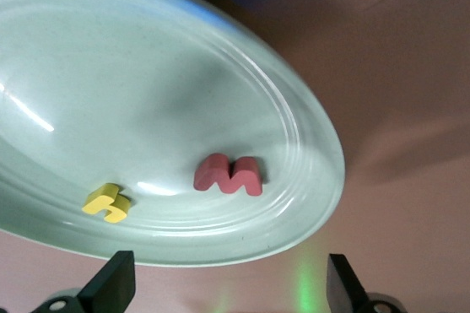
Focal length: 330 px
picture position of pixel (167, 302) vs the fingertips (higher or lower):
Lower
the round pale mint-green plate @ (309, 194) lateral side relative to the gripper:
Right
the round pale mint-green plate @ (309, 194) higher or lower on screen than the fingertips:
Higher
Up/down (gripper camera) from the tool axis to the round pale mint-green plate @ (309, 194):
Up
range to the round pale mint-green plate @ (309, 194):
0.157m
